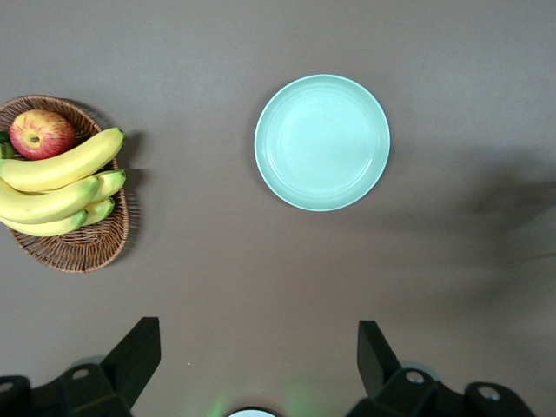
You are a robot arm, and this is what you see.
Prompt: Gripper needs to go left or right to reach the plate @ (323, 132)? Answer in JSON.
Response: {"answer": "right"}

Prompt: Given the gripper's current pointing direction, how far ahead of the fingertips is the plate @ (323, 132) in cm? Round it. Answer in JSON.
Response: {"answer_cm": 36}

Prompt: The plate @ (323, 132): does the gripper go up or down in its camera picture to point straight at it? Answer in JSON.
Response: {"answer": "up"}

